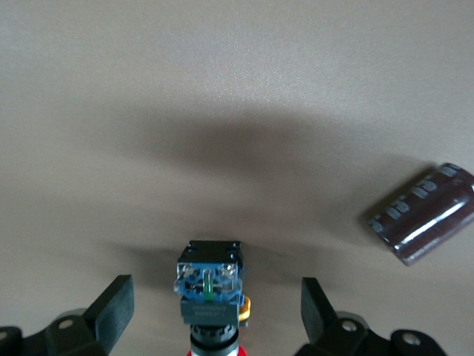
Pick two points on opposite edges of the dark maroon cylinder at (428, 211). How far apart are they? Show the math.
Physical span ≈ 3.4 cm
Endpoints: (408, 182), (447, 238)
Span in the image = √((447 - 408)² + (238 - 182)²) = 68 px
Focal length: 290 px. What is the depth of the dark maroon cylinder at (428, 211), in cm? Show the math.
Depth = focal length × physical span / span in the image = 290 × 3.4 / 68 = 14.5 cm
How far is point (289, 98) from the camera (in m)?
0.156
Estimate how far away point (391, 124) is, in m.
0.155
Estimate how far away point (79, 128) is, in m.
0.169
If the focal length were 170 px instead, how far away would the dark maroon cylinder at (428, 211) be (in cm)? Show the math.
Depth = focal length × physical span / span in the image = 170 × 3.4 / 68 = 8.5 cm
